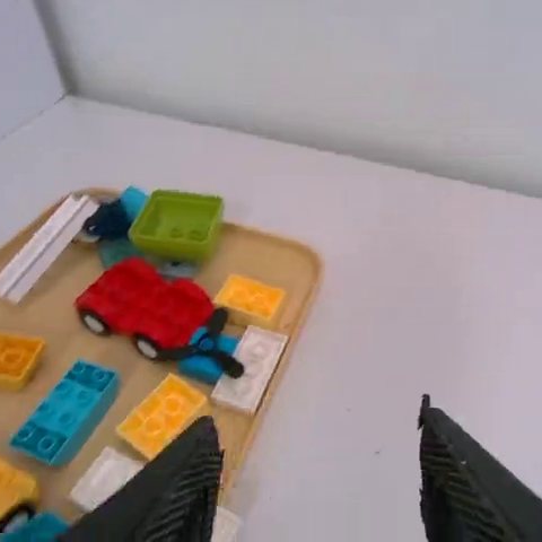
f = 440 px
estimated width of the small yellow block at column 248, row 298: 49 mm
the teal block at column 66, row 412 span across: 37 mm
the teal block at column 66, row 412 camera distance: 271 mm
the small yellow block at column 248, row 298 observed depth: 343 mm
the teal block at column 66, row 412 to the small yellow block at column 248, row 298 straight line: 143 mm
